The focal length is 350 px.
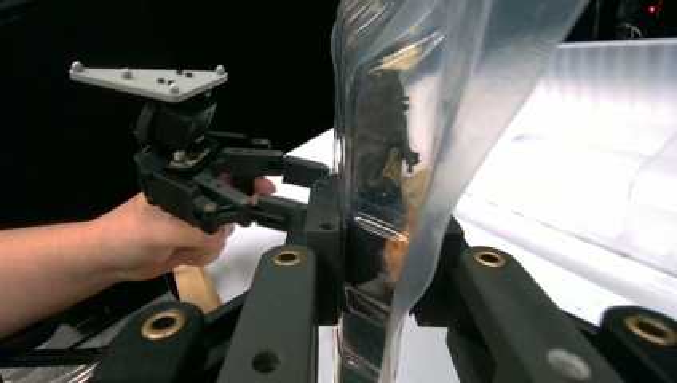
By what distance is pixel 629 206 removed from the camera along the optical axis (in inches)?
7.83

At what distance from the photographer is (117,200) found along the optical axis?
1069mm

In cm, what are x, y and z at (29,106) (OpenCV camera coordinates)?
(-81.1, -22.4, 90.7)

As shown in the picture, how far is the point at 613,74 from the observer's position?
0.294m

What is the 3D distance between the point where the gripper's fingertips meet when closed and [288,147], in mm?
1189

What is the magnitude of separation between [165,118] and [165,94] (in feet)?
0.056

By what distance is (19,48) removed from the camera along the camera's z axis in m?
0.865

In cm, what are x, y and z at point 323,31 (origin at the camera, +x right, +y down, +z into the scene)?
(-5.1, -56.3, 121.7)

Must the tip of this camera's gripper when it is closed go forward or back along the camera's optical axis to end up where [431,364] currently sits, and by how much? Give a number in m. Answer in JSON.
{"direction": "forward", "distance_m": 0.097}

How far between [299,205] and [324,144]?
1.066 ft

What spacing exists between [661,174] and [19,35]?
123.5cm

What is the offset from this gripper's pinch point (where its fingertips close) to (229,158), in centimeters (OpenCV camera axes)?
(-9.2, -3.1, 15.4)

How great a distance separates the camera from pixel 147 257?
27.4 centimetres

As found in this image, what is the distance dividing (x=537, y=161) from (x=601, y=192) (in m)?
0.130

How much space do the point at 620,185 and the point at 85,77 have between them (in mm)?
394

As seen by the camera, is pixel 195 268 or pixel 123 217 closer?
pixel 123 217

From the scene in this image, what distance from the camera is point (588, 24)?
4.602ft

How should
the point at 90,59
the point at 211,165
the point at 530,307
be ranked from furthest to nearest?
1. the point at 90,59
2. the point at 211,165
3. the point at 530,307

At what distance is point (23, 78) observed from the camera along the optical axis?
0.885 metres

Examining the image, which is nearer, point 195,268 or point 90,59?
point 195,268

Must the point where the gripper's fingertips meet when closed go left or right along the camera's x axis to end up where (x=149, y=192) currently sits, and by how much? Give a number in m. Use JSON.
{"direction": "left", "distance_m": 0.136}

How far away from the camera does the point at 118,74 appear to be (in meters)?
0.223

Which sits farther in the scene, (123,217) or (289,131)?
(289,131)

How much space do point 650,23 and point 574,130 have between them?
1832 millimetres

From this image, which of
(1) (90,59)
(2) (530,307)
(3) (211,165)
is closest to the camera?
(2) (530,307)

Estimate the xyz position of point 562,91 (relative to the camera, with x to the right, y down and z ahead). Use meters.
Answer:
(0.221, -0.098, 0.339)

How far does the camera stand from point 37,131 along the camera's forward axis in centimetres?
92.9
